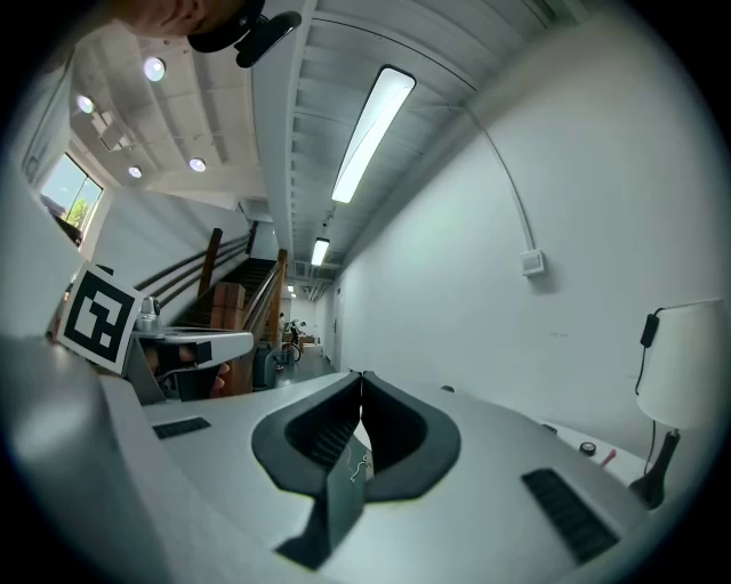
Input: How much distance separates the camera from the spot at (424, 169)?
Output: 4.0 feet
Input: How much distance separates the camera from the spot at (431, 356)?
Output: 3.3 feet
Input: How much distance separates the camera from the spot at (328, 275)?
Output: 14.3 feet
